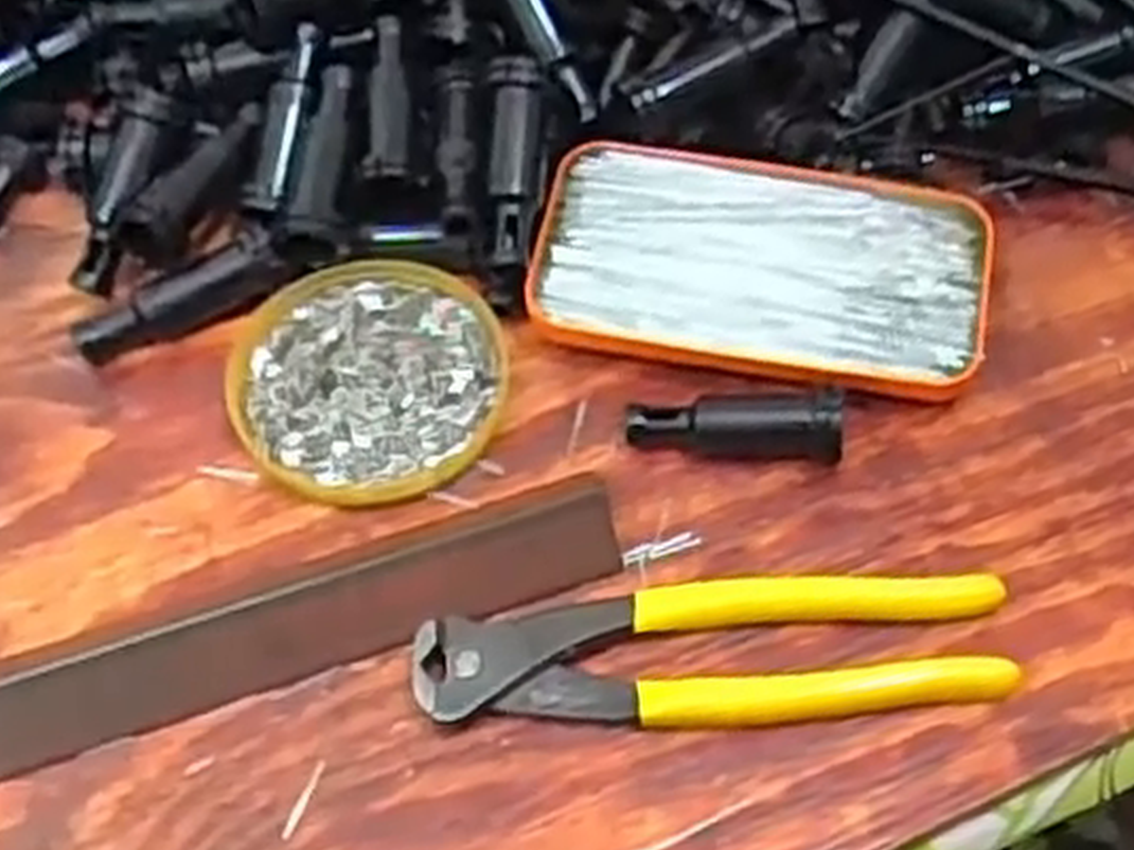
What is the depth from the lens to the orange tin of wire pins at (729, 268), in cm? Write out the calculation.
Edges: (537, 234), (988, 303)
Real size parallel to the image plane ≈ 14.8 cm
Apparent size = sqrt((988 - 537)^2 + (303 - 234)^2) = 456 px
Focal length ≈ 1460 px
Depth = focal length * real size / apparent size = 1460 * 14.8 / 456 = 47.4 cm
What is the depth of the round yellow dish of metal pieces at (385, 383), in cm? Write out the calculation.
Edges: (223, 383), (511, 383)
Real size parallel to the image plane ≈ 8.9 cm
Apparent size = 511 - 223 = 288 px
Depth = focal length * real size / apparent size = 1460 * 8.9 / 288 = 45.1 cm
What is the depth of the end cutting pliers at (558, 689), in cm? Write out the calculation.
Edges: (413, 693), (1019, 667)
Real size parallel to the image plane ≈ 17.1 cm
Apparent size = sqrt((1019 - 413)^2 + (693 - 667)^2) = 607 px
Depth = focal length * real size / apparent size = 1460 * 17.1 / 607 = 41.1 cm
